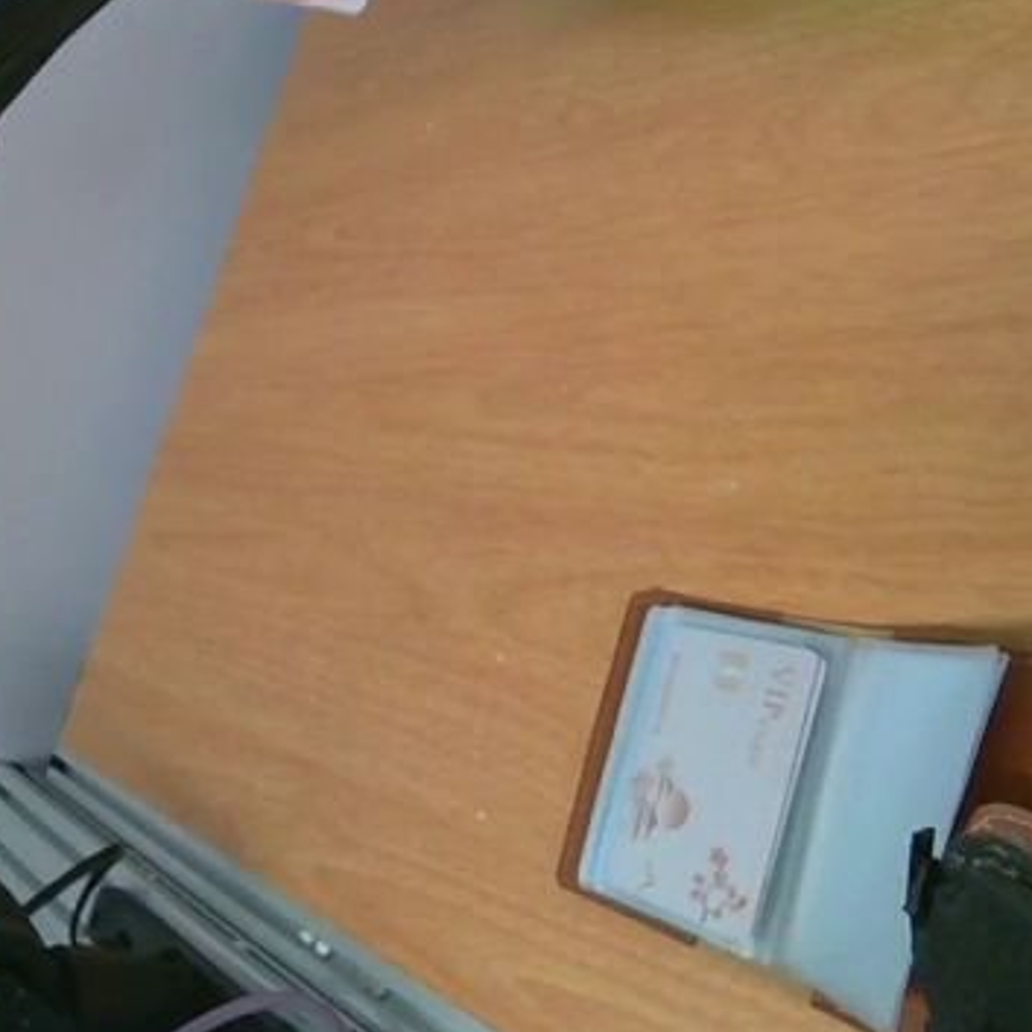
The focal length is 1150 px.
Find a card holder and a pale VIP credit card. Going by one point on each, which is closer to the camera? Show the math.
Card holder: pixel (884, 773), depth ≈ 29.6 cm
Pale VIP credit card: pixel (720, 703), depth ≈ 35.2 cm
Compare the depths: 29.6 < 35.2
Answer: card holder
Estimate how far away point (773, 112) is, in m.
0.429
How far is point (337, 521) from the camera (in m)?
0.565
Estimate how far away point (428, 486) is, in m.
0.519
